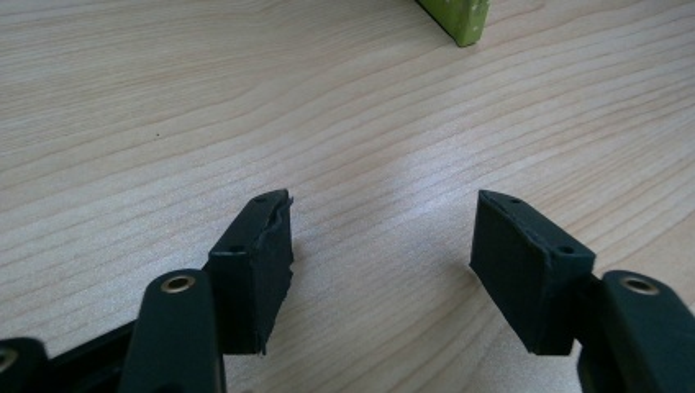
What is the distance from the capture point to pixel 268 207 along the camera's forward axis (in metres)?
0.081

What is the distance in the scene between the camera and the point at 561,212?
0.121 m

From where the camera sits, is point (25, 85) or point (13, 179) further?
point (25, 85)

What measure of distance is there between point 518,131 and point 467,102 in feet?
0.076

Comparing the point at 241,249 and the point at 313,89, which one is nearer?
the point at 241,249

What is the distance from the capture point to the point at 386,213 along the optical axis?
11.7 cm

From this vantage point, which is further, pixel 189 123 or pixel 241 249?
pixel 189 123

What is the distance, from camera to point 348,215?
0.381ft

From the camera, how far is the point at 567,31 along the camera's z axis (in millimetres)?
175

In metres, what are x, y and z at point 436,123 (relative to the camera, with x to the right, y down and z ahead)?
(0.034, -0.029, 0.139)

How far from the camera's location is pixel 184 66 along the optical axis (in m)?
0.147

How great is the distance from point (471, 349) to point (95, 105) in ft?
0.510

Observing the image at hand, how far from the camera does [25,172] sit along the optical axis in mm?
118

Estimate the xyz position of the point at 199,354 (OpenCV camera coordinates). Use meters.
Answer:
(-0.020, 0.021, 0.048)

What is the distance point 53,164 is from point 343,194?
3.91 inches

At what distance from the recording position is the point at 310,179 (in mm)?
123

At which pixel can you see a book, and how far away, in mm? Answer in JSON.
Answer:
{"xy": [459, 18], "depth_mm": 154}

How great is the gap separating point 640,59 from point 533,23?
0.051m
